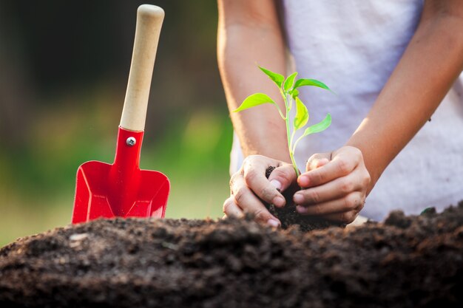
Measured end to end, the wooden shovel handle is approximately 106 millimeters.
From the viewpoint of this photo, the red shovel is 846 millimeters away.
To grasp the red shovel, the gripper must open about 78 millimeters.
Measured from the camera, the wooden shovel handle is 783 millimeters away.
